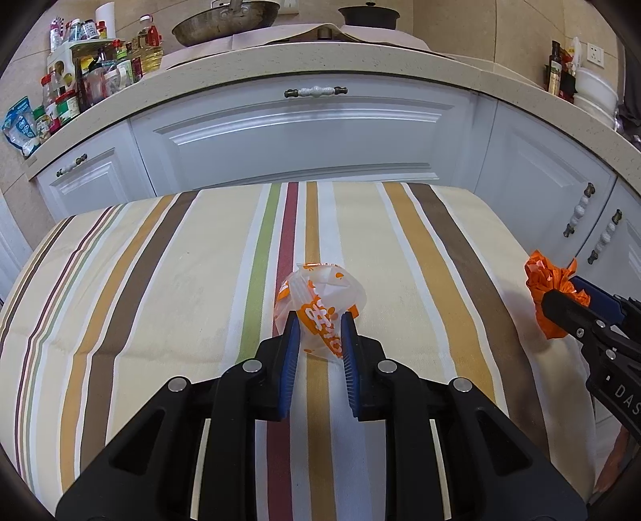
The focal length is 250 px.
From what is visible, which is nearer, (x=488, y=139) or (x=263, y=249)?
(x=263, y=249)

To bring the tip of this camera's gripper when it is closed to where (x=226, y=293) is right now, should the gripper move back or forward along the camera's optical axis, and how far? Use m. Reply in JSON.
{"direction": "forward", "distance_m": 0.038}

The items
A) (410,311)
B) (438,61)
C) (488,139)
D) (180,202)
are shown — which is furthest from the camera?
(488,139)

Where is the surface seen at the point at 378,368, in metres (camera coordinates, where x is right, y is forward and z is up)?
(0.018, 0.073, -0.035)

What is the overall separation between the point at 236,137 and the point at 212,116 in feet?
0.225

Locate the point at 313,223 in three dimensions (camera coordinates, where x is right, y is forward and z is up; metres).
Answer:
(-0.008, 0.221, 0.032)

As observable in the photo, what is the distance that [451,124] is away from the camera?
48.2 cm

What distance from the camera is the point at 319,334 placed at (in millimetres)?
106

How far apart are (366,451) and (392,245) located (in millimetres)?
154

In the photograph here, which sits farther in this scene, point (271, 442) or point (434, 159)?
point (434, 159)

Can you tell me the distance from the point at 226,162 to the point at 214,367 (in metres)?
0.449

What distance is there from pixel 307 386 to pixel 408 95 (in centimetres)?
55.0

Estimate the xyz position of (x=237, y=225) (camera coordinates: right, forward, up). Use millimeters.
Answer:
(-80, 225, 33)

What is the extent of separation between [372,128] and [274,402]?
0.535 m

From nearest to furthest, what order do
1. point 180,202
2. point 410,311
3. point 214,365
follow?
point 214,365 → point 410,311 → point 180,202

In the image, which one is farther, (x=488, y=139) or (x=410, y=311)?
(x=488, y=139)

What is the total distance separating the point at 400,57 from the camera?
0.343 metres

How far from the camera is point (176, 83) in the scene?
306 millimetres

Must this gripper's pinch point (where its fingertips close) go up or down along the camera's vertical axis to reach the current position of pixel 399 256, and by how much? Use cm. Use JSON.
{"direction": "up", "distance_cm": 3.7}

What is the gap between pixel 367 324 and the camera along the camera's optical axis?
0.488ft

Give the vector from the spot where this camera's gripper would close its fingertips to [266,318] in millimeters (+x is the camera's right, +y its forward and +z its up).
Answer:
(-36, 24, -3)

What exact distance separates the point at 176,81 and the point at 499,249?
1.796ft

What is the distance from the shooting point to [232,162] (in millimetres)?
467

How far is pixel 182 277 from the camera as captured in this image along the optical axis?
18.0 cm

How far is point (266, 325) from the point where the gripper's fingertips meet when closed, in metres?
0.041

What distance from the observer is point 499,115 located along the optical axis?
1.281 ft

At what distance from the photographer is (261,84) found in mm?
364
